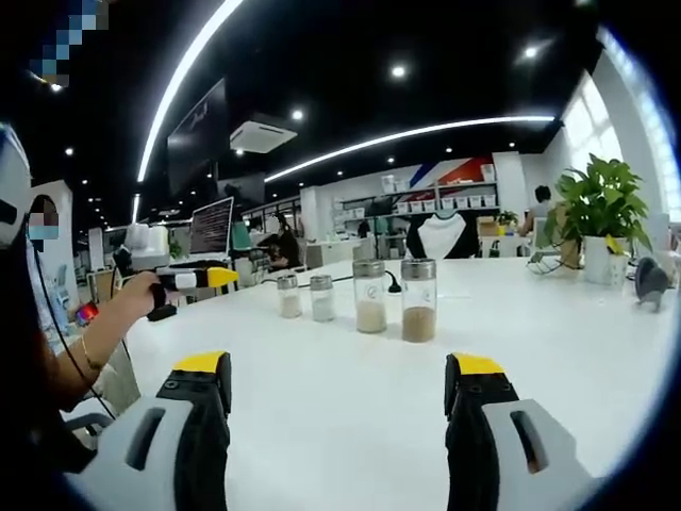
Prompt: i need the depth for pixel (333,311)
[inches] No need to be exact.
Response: 18in

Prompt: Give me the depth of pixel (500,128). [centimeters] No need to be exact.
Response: 318cm

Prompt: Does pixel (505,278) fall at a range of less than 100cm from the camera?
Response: yes

